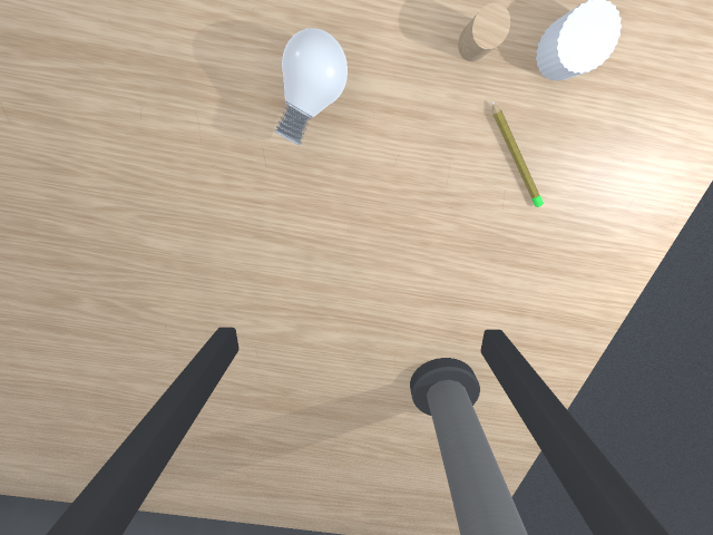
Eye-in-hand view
distance camera to the cap located at column 579, row 40: 0.220 meters
which farther the pencil located at column 516, row 155 or the bulb located at column 310, row 79: The pencil
the cylinder located at column 485, row 31 camera distance: 0.214 meters
straight-line distance the cylinder located at column 485, row 31 to the cap located at column 579, row 40: 0.076 meters
pixel column 314, row 342 depth (from camera): 0.372 meters
